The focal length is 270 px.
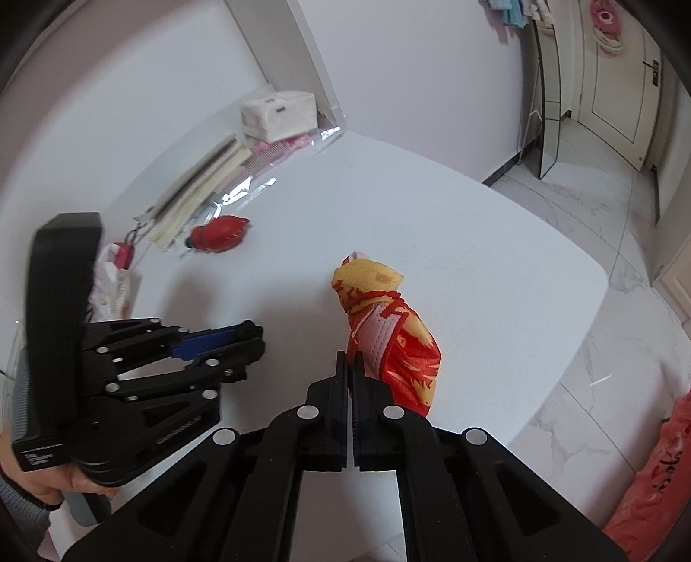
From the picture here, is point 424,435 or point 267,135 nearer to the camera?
point 424,435

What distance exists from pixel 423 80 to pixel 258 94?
0.511 metres

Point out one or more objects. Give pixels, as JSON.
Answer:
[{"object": "marble-patterned floor", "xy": [605, 302]}, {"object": "crinkled red-and-yellow foil wrapper", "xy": [385, 328]}]

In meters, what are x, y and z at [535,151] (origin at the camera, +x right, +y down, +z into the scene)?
(1.237, -0.924, 1.216)

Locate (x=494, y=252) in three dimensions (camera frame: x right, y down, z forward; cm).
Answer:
(12.1, -3.3, 19.0)

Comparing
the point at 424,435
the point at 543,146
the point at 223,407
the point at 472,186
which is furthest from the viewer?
the point at 543,146

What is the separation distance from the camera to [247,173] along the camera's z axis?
0.346 m

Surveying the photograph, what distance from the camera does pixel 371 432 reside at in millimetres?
75

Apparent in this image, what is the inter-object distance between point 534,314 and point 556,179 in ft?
5.225

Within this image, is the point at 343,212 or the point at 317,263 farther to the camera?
the point at 343,212

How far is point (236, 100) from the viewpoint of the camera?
377mm

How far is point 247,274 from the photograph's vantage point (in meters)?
0.255

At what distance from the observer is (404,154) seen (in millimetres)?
285

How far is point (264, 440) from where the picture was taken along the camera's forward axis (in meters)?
0.066

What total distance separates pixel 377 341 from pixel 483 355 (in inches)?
3.49

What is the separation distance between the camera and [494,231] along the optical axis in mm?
199

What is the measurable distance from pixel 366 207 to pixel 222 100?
1.279 ft

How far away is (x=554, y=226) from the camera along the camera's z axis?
3.124ft
